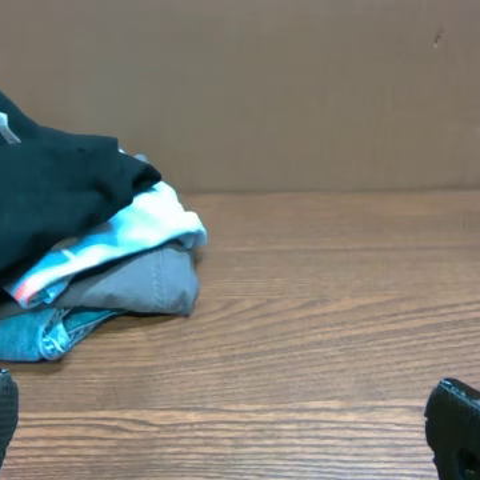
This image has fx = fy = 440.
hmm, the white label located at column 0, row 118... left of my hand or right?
Left.
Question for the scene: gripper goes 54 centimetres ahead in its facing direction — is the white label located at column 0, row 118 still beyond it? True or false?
False.
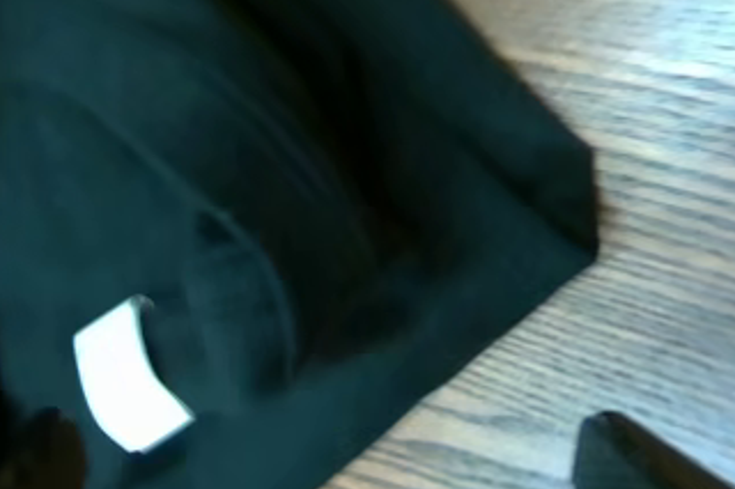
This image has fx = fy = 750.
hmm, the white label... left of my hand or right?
Left.
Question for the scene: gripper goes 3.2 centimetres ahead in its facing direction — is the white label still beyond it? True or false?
True.
